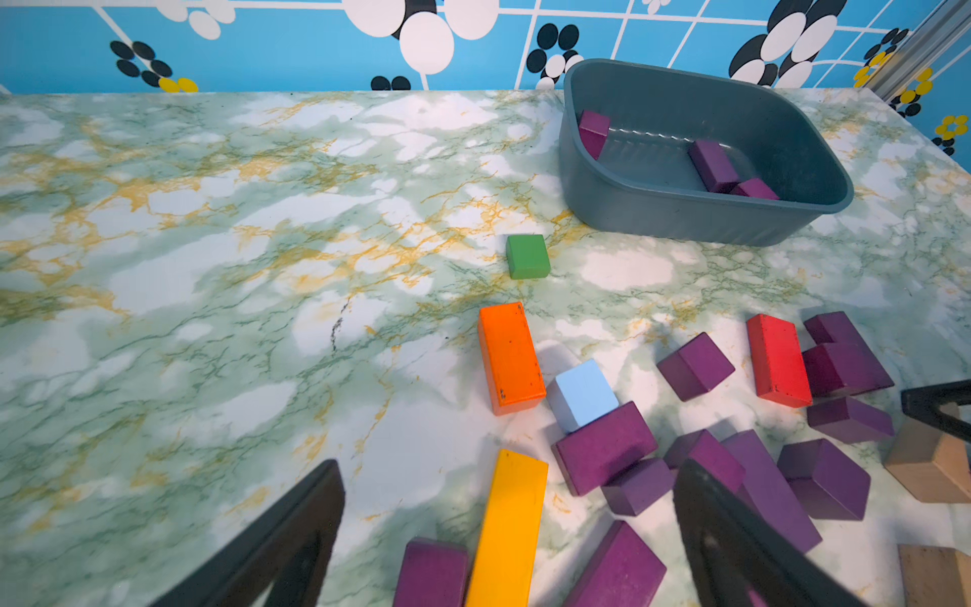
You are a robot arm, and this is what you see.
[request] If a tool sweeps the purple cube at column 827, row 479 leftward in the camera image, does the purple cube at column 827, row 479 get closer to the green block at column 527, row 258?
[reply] yes
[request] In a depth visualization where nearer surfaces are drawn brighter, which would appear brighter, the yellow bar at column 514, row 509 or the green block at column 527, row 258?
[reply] the yellow bar
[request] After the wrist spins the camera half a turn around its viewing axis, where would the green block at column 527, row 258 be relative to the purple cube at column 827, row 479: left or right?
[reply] right
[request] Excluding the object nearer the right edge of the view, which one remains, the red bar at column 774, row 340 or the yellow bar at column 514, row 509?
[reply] the yellow bar
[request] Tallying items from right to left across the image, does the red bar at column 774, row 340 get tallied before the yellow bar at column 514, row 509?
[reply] yes
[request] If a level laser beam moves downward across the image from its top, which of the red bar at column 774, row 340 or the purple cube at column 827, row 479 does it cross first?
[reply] the red bar
